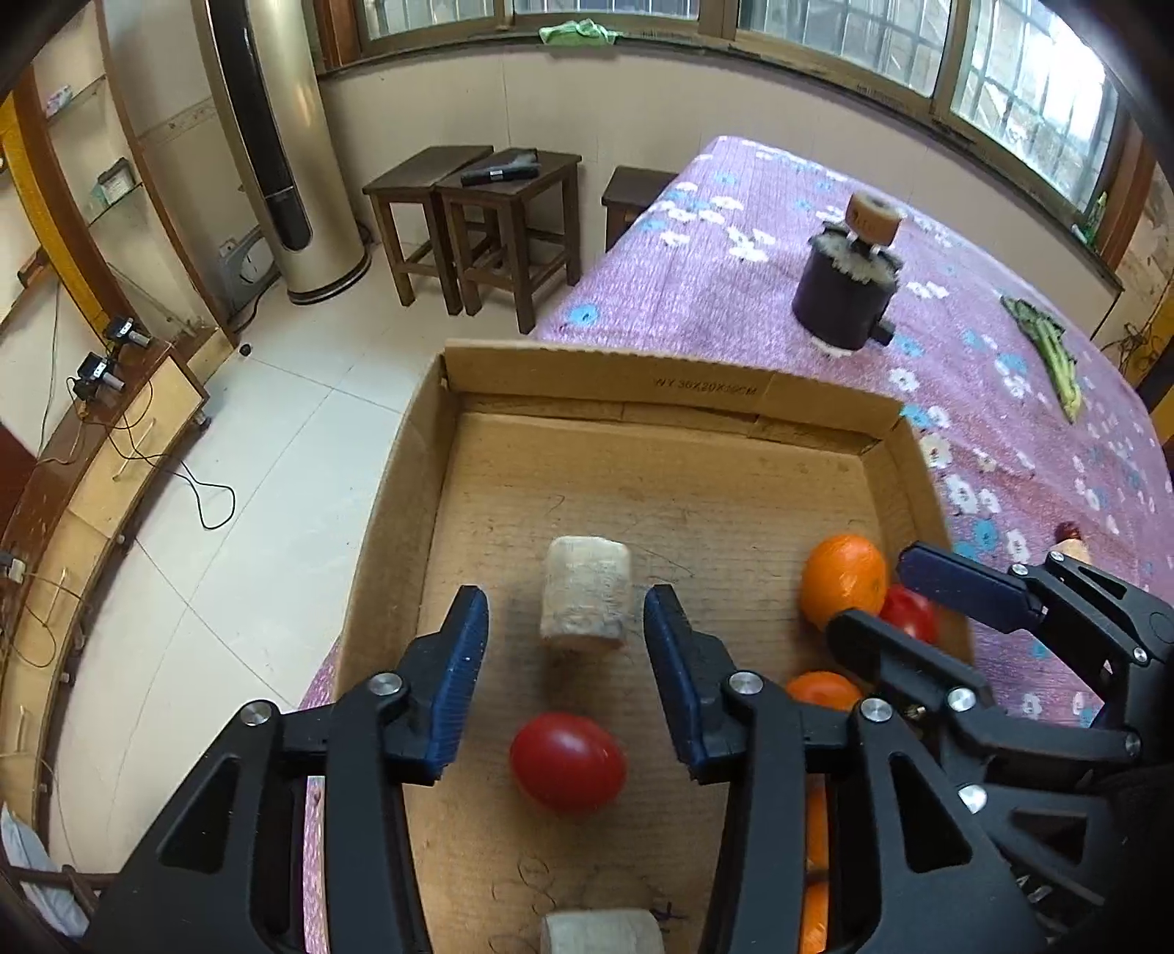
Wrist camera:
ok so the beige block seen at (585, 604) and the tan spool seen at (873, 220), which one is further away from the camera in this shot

tan spool

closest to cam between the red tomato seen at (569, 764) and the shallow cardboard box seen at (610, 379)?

red tomato

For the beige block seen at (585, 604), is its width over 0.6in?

Yes.

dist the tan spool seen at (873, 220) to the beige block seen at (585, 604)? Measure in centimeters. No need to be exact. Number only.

25

